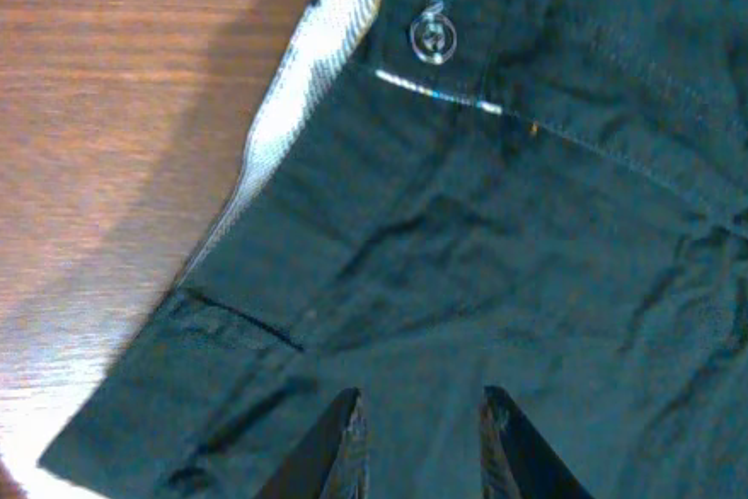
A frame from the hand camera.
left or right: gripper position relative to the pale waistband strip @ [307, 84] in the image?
right

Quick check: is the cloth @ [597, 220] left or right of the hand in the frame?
right

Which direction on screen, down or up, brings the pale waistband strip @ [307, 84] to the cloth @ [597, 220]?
down

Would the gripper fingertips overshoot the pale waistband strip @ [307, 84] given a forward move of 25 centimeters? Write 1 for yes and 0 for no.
1

